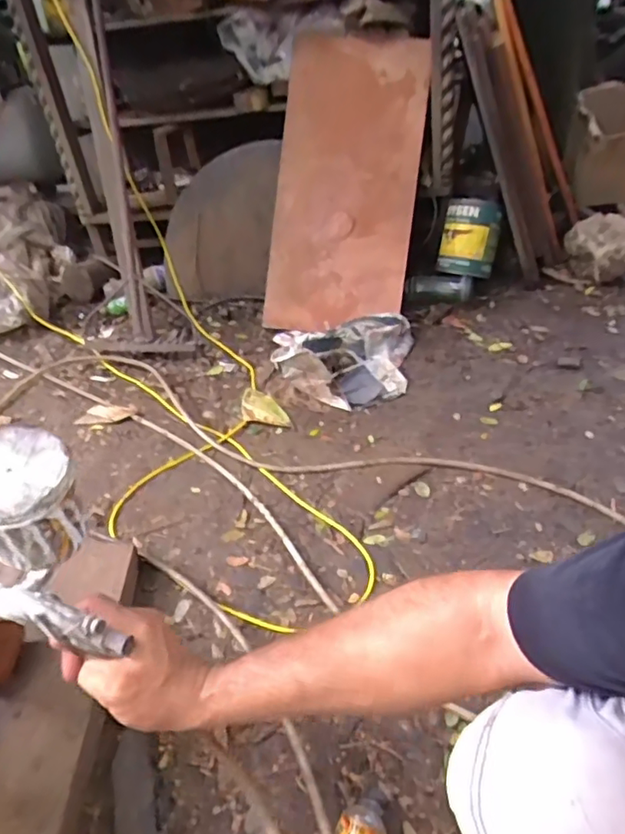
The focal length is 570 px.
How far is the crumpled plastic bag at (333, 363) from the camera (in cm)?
145.0
